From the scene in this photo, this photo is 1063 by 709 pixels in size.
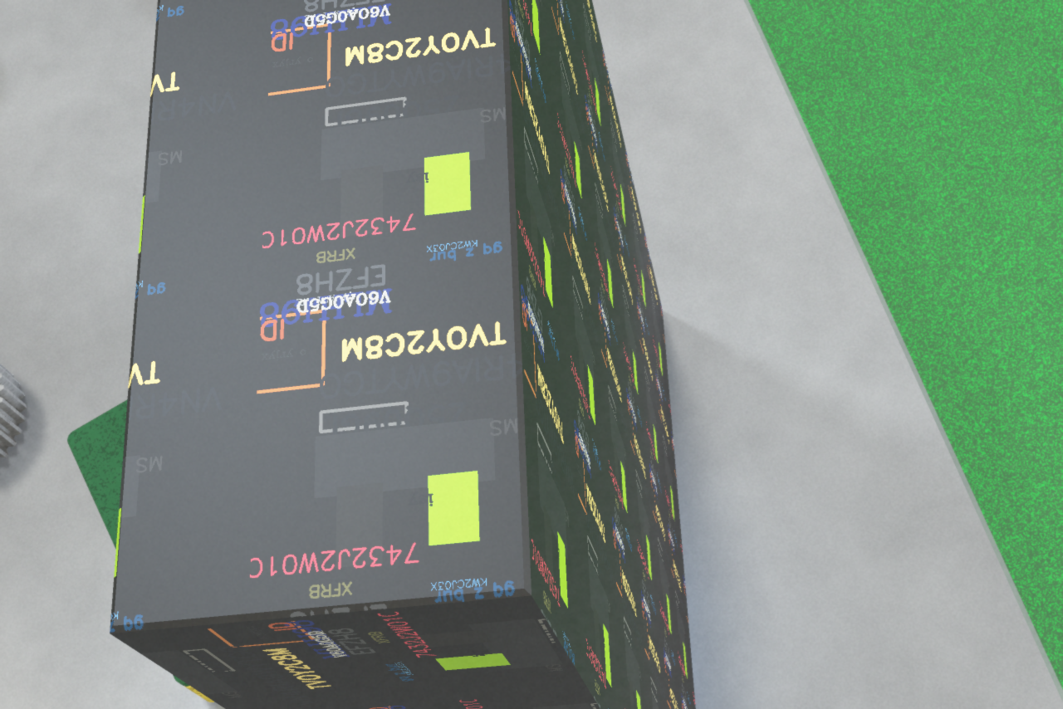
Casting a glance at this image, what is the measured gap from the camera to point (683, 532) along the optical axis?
1.763ft

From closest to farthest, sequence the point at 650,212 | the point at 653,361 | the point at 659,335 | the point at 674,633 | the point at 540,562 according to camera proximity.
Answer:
the point at 540,562 → the point at 674,633 → the point at 653,361 → the point at 659,335 → the point at 650,212

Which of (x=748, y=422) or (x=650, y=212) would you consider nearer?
(x=748, y=422)

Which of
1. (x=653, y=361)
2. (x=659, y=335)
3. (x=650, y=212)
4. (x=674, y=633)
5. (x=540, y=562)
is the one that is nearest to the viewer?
(x=540, y=562)

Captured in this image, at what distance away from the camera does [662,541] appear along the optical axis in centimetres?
44.7

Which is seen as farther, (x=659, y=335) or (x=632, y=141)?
(x=632, y=141)

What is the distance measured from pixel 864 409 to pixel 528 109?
1.022 feet

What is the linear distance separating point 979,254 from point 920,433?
92.3 centimetres

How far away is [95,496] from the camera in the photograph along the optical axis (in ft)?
1.798

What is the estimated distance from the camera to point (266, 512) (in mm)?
219

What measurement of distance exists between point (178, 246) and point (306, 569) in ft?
0.185

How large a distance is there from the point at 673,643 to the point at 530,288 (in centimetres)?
22.8

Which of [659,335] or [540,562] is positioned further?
[659,335]

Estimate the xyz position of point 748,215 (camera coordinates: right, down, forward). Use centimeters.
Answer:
(7.9, -5.0, 58.4)

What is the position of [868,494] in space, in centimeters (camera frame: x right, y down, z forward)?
(11.1, 4.6, 53.2)

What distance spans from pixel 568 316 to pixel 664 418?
0.784ft

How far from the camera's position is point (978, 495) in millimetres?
1323

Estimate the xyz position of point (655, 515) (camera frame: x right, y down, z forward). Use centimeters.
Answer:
(3.3, 4.4, 43.3)

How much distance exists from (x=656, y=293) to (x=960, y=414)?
0.871m

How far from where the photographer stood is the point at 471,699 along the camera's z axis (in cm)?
25.7

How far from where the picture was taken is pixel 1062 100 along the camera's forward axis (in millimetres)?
1464

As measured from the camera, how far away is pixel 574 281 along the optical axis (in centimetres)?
29.9

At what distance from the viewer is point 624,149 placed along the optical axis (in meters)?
0.473
